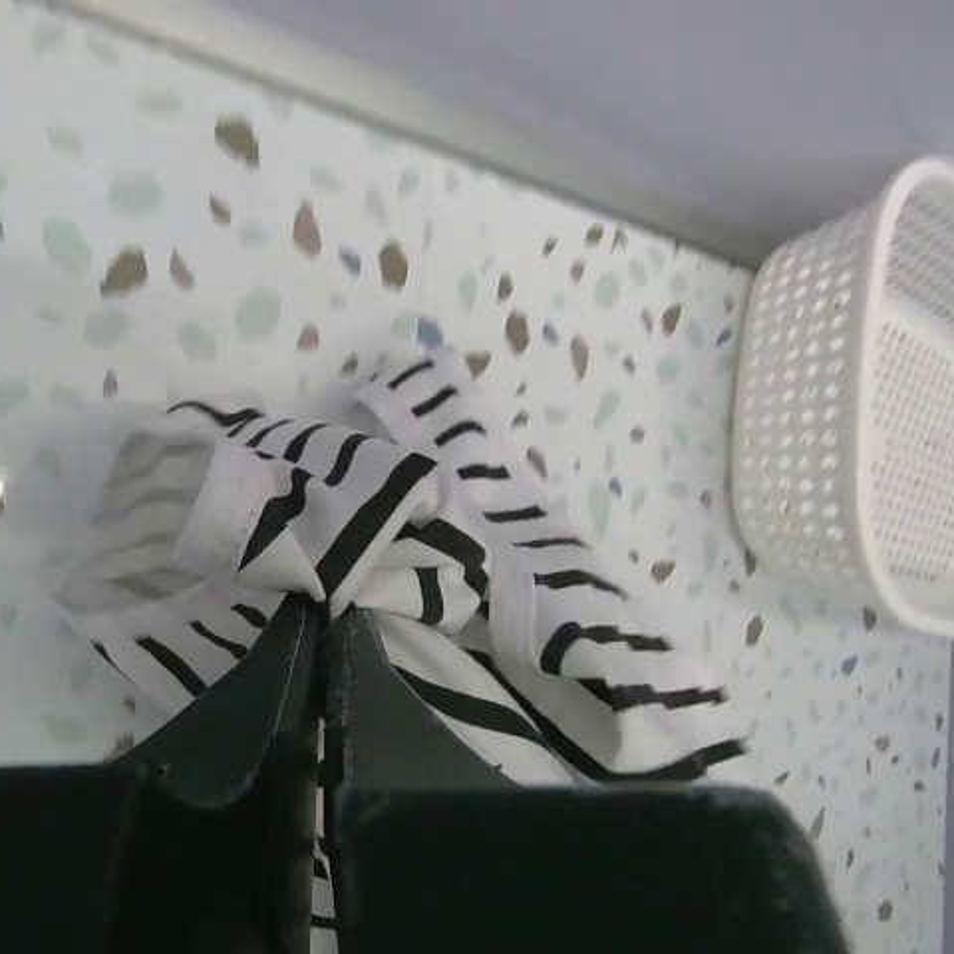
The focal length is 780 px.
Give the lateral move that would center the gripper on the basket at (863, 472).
right by 0.23 m
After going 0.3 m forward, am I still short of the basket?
nope
